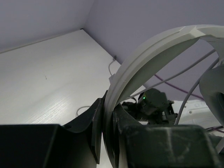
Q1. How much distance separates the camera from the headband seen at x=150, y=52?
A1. Its depth is about 0.097 meters.

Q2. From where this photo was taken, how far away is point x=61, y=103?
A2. About 0.569 meters from the camera.

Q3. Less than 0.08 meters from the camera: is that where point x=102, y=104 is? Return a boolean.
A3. False

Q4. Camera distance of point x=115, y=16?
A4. Its depth is about 0.790 meters.

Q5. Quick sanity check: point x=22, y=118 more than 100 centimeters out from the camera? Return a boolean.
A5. False

